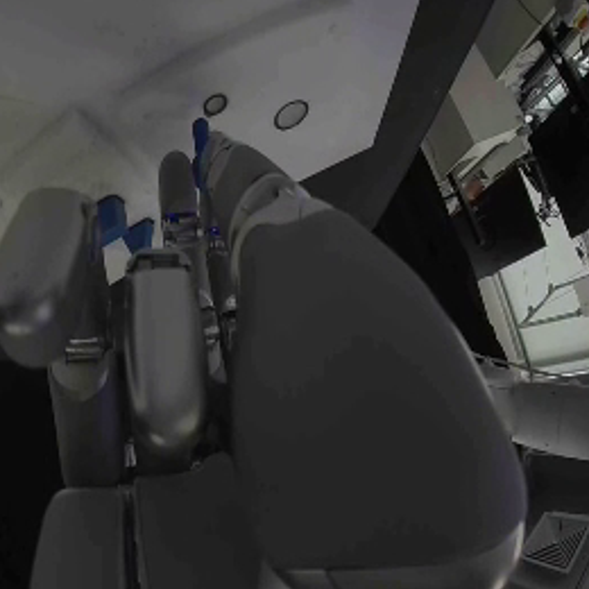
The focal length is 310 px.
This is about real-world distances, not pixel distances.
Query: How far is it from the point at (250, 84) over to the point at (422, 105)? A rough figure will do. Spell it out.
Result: Twenty centimetres.
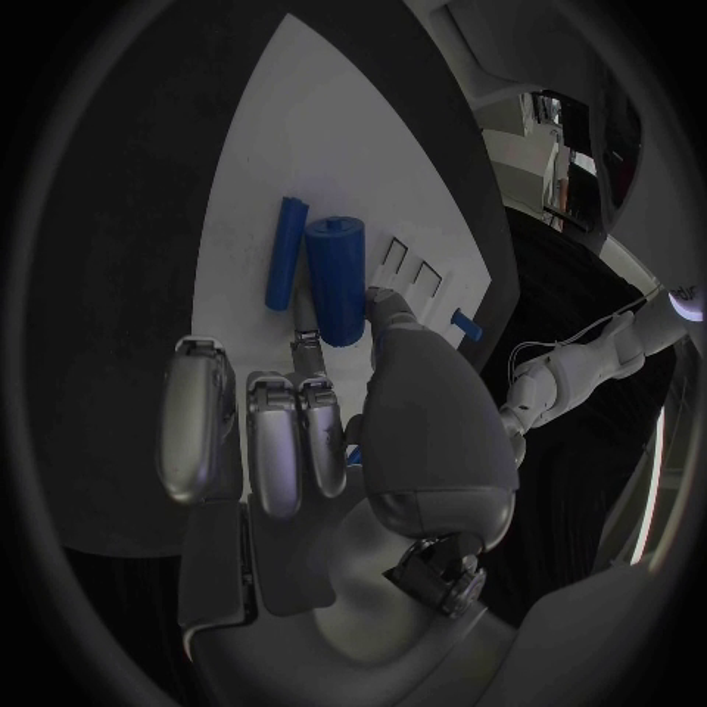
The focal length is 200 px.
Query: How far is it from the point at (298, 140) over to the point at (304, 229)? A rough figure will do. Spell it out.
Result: Four centimetres.
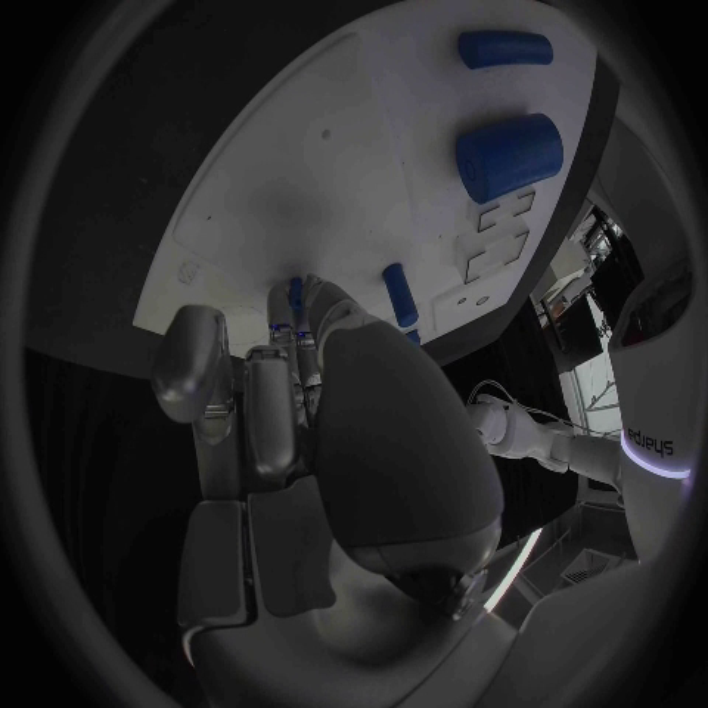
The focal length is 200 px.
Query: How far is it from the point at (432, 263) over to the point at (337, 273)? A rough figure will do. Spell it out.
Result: Ten centimetres.
